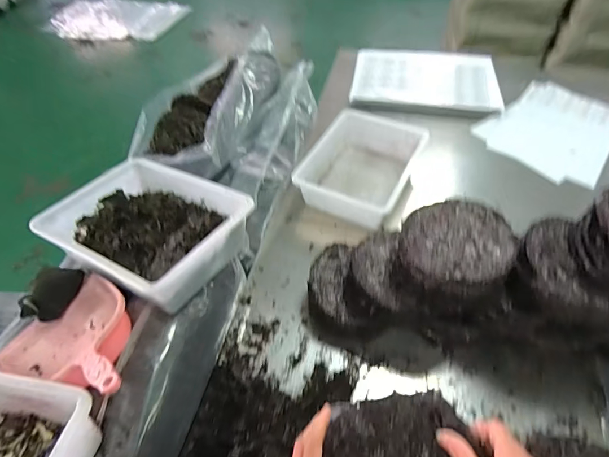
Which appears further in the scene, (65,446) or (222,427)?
(222,427)

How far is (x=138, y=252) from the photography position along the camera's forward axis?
77.8 cm

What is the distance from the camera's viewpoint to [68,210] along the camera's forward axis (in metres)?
0.843

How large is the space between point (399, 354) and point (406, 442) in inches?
16.65

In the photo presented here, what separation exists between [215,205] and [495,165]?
0.900 meters

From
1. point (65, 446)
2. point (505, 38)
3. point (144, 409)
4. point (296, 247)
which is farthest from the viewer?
point (505, 38)

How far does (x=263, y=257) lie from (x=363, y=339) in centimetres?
33.5

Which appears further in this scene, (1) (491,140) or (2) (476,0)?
(2) (476,0)

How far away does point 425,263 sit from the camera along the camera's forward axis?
0.689 meters

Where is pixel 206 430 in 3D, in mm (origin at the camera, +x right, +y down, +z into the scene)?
(-184, 380, 732)

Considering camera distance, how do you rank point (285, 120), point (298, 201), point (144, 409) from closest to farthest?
point (144, 409) → point (298, 201) → point (285, 120)

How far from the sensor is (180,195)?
89.8 cm

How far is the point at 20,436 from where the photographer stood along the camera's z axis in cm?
60.6

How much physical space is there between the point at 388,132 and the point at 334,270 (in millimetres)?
537

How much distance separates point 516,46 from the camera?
7.119 feet

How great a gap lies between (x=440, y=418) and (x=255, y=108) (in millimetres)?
1102

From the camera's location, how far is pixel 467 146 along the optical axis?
1298mm

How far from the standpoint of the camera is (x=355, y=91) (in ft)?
4.796

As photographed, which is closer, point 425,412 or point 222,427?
point 425,412

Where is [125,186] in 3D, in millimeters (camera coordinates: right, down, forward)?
(-416, -97, 929)

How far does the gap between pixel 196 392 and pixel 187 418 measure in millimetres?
47

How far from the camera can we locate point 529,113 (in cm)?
138.5

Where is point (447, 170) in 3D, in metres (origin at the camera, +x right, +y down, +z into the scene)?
(0.467, -0.188, 1.288)
